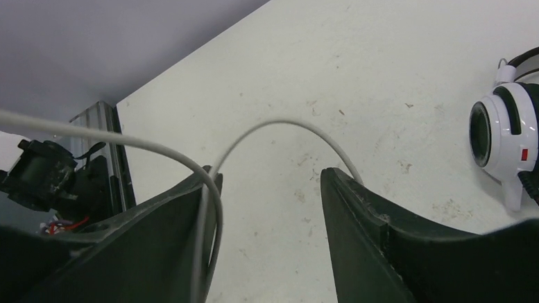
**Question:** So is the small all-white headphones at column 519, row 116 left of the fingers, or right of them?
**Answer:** Right

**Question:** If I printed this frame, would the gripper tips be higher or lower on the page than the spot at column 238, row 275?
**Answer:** Higher

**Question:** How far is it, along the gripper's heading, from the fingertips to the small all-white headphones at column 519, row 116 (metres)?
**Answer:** 0.095 metres

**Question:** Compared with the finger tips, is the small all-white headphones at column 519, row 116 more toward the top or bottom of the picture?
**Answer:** Top

